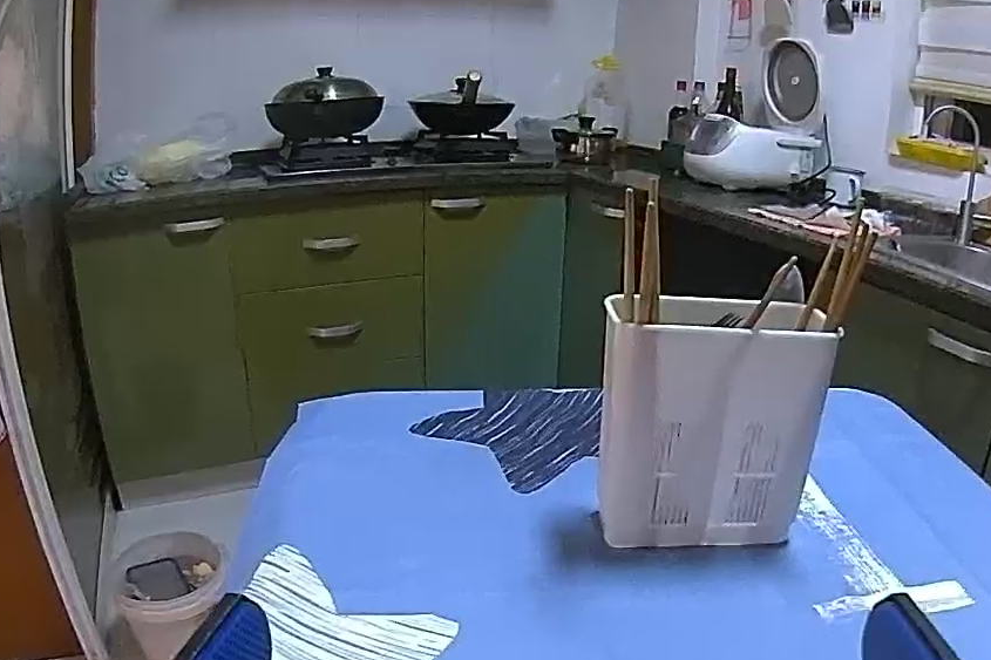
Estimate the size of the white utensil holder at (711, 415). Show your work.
True size: about 16.6 cm
Edges: (713, 546), (723, 300)
Size in pixels = sqrt((723 - 713)^2 + (546 - 300)^2) = 246 px
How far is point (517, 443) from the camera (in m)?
0.606
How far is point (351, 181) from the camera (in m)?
1.599
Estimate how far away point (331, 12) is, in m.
1.865
